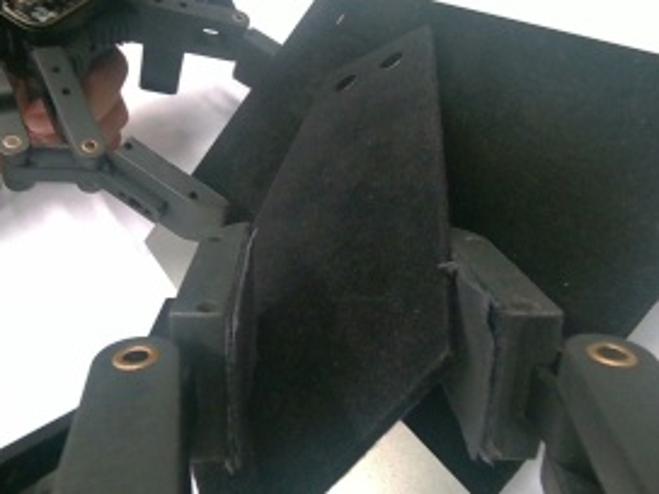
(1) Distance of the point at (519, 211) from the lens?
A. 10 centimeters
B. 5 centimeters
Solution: A.
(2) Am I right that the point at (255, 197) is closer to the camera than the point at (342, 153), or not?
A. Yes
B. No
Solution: B.
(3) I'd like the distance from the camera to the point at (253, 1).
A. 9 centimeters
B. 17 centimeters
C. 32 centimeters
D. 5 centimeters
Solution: C.
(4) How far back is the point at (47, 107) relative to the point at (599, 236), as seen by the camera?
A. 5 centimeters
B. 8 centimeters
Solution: B.
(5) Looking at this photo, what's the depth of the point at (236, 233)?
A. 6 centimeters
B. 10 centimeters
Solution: B.
